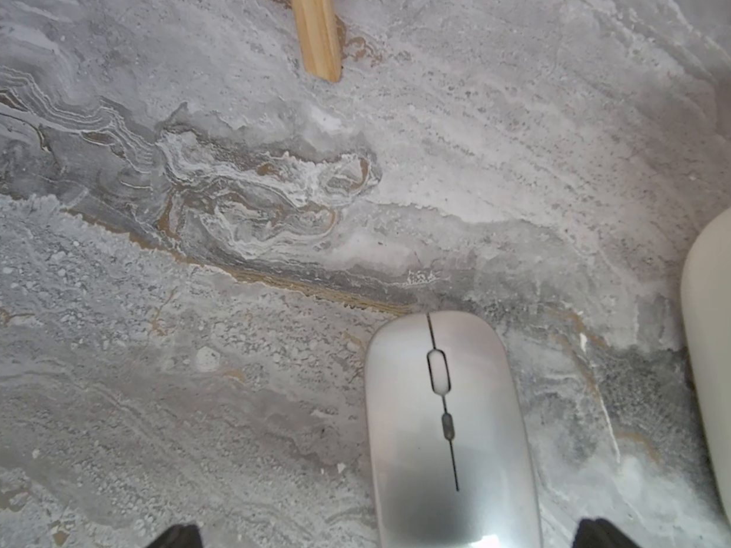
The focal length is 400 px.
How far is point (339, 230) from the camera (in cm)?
17.5
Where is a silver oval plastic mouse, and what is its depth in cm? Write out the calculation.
Location: (451, 456)
Edge pixels: (374, 486), (531, 466)
Size in pixels = √((531 - 374)² + (486 - 466)²) = 158 px
True size ≈ 5.4 cm
Distance from the camera = focal length · true size / size in pixels = 400 · 5.4 / 158 = 13.7 cm
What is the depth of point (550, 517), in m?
0.153
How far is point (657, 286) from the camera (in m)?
0.168
